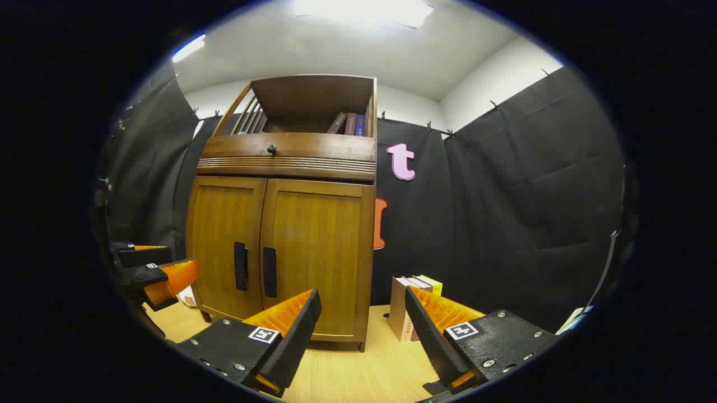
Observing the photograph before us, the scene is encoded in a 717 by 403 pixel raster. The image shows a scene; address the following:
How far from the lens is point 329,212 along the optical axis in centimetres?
44.8

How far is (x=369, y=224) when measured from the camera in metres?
0.451

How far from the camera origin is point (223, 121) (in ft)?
1.586

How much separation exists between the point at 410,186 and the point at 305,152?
81.7 centimetres

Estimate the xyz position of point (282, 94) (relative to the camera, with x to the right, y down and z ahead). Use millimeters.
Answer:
(-412, -670, 708)

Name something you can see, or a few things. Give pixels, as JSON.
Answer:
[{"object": "bright ceiling light panel", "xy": [364, 10]}]

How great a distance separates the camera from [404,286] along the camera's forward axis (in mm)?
538

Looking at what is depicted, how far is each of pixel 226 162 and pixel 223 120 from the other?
27.6 cm

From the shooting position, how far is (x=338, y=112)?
0.900 meters

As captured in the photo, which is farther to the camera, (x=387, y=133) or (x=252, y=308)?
(x=387, y=133)

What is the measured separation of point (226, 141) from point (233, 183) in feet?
0.633

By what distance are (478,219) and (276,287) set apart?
1.105m

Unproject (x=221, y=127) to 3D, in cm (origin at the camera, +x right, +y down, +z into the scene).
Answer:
(-54.3, -34.8, 48.1)

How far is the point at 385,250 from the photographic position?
1020 mm

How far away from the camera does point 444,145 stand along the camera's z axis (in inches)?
50.91

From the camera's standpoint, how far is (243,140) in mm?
452

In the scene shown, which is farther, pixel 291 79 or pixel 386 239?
pixel 386 239

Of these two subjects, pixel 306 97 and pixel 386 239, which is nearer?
pixel 306 97
